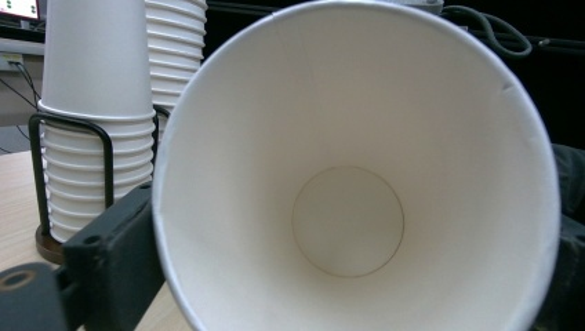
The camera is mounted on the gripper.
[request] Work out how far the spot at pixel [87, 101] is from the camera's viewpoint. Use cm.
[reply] From the viewpoint of this photo, the spot at pixel [87, 101] is 22.8 centimeters away.
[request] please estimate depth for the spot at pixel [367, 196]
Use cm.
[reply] The depth of the spot at pixel [367, 196] is 12.9 centimeters.
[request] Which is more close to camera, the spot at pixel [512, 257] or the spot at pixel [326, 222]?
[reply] Looking at the spot at pixel [512, 257] and the spot at pixel [326, 222], what sits nearer the lens is the spot at pixel [512, 257].
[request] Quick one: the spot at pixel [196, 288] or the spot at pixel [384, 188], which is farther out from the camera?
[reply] Comparing the spot at pixel [196, 288] and the spot at pixel [384, 188], the more distant object is the spot at pixel [384, 188].
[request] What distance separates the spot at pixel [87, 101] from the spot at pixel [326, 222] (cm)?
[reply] The real-world distance between the spot at pixel [87, 101] and the spot at pixel [326, 222] is approximately 20.8 centimeters.
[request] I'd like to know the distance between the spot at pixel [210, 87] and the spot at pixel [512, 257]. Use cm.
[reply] The spot at pixel [210, 87] and the spot at pixel [512, 257] are 7.4 centimeters apart.
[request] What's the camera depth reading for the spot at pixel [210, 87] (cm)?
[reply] The spot at pixel [210, 87] sits 7.2 centimeters from the camera.
